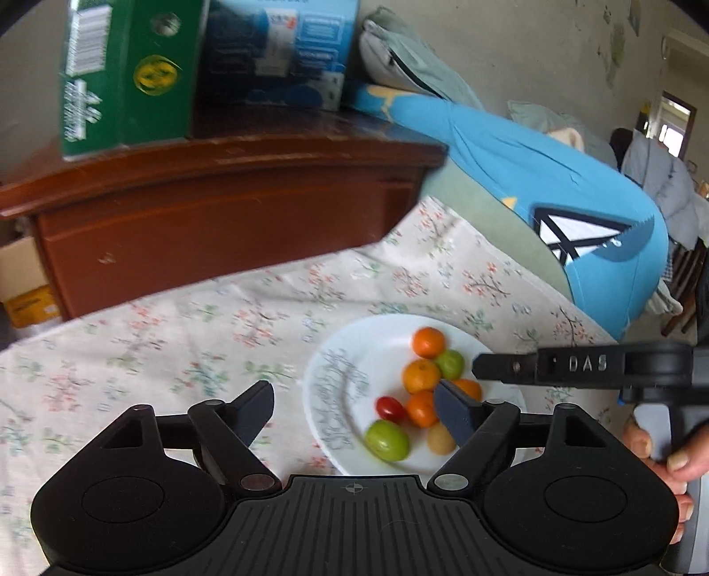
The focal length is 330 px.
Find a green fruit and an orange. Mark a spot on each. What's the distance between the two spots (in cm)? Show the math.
Green fruit: pixel (385, 437), depth ≈ 22.2 cm
Orange: pixel (422, 375), depth ≈ 27.1 cm
Difference across the image ≈ 4.9 cm
Depth difference = 27.1 − 22.2 = 4.9 cm
Straight-line distance = √(difference across the image² + depth difference²) = √(4.9² + 4.9²) = 6.9 cm
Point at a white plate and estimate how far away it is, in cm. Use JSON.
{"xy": [360, 363], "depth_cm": 30.0}
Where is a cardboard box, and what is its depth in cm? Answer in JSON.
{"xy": [266, 51], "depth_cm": 37.9}
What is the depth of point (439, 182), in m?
0.41
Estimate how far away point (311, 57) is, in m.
0.40
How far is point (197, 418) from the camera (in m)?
0.08
